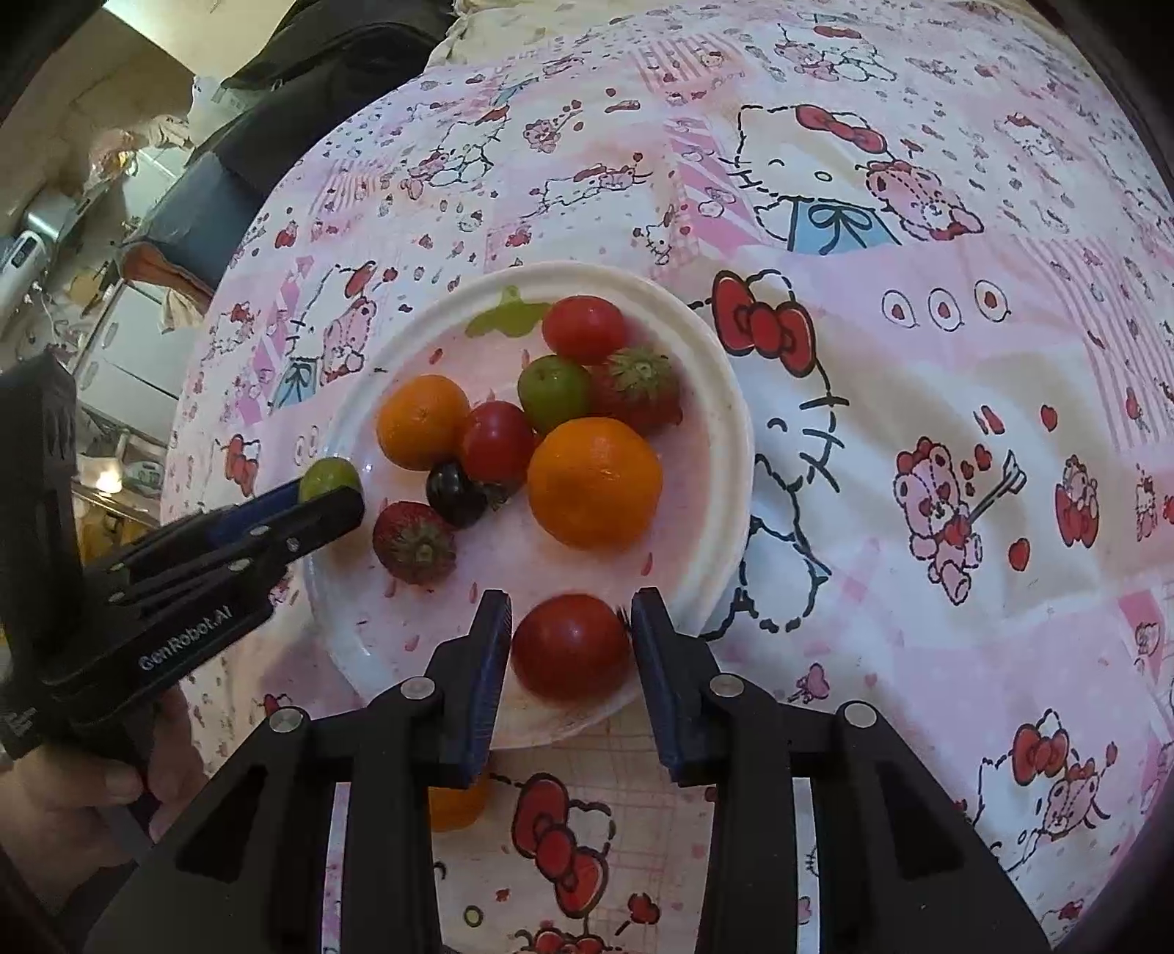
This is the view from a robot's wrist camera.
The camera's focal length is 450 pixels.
Which is nearer to the camera, would you say: the pink cartoon-print cloth at [939, 555] or the plate at [385, 627]?
=> The pink cartoon-print cloth is in front.
How wide does the large orange at [593, 478] measure? A rough figure will do.
=> roughly 0.04 m
Compare the depth of the large orange at [593, 478] and the cherry tomato at [585, 329]; which is closer to the camera?
=> Going with the large orange.
How far is the pink cartoon-print cloth at [939, 555] to the cherry tomato at [585, 329]? A rough figure will do.
=> About 0.15 m, straight-line.
The plate at [385, 627] is how far from the large orange at [593, 478]? A rough figure will do.
=> My estimate is 0.12 m.
